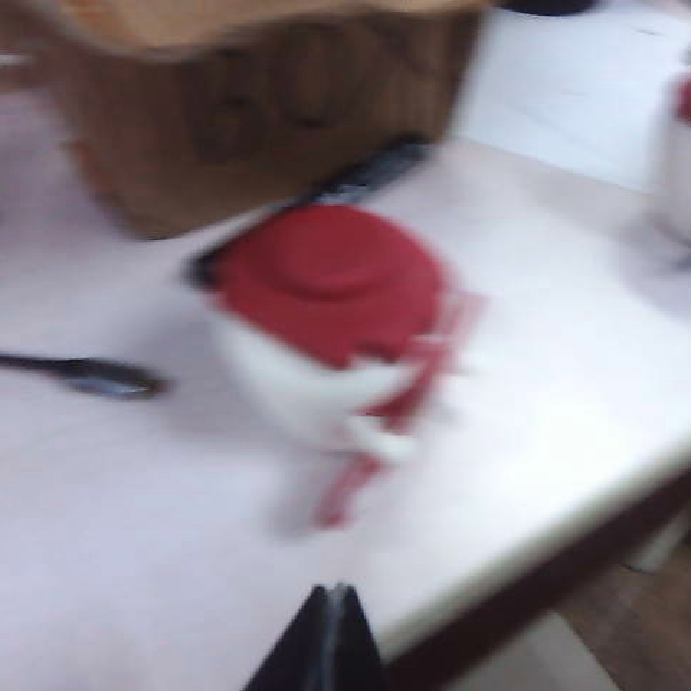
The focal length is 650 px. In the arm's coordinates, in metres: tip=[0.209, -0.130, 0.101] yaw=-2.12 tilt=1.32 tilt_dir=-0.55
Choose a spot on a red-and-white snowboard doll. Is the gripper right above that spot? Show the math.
Red-and-white snowboard doll: at (324, 324)
Spot straight below the gripper: below the image
Gap right in the image ≈ -0.011 m
Gap up in the image ≈ 0.079 m
Image right, in the arm's axes = (cos(yaw), sin(yaw)) = (cos(-2.12), sin(-2.12)) = (-0.522, -0.853)
Image up, in the arm's axes = (-sin(yaw), cos(yaw)) = (0.853, -0.522)
Move = gap right × image right + gap up × image up = -0.011 × (-0.522, -0.853) + 0.079 × (0.853, -0.522) = (0.073, -0.032) m
Target = tip + move = (0.209, -0.130) + (0.073, -0.032) = (0.282, -0.162) m
Distance to move = √(0.073² + (-0.032)²) = 0.080 m
Lined up (within 0.02 m)? 0.080 ≥ 0.02, so no
